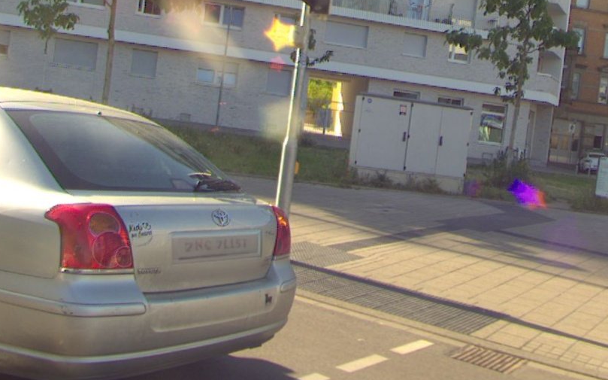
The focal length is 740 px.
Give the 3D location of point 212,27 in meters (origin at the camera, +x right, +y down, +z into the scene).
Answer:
(-4.96, -8.57, 40.64)

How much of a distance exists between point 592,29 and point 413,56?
984 inches

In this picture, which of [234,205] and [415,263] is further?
[415,263]

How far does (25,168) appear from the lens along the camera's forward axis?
359 cm

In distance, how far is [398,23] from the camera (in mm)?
41041

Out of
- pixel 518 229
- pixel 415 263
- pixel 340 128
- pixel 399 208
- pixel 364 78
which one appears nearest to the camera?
pixel 415 263

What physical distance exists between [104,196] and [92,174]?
184mm

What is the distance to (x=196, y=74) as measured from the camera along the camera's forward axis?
41.2 m

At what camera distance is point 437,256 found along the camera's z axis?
935 cm

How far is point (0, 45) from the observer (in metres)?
39.9

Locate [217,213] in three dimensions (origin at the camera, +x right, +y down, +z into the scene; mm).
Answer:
(-399, 102, 3557)

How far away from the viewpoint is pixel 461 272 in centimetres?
854

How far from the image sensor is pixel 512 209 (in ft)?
50.5

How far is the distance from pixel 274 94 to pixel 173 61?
578 cm

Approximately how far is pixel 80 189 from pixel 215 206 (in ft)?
2.24

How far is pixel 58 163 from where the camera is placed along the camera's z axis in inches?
137

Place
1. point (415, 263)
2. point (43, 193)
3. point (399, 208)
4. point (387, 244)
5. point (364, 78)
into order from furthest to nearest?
point (364, 78)
point (399, 208)
point (387, 244)
point (415, 263)
point (43, 193)

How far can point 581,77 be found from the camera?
59.4 meters

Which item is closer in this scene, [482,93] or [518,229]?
[518,229]

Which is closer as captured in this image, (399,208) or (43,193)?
(43,193)

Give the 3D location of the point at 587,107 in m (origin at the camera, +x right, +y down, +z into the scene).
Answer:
(23.66, -6.55, 59.73)

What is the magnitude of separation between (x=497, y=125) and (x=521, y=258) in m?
40.8

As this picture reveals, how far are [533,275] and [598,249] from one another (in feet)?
10.5
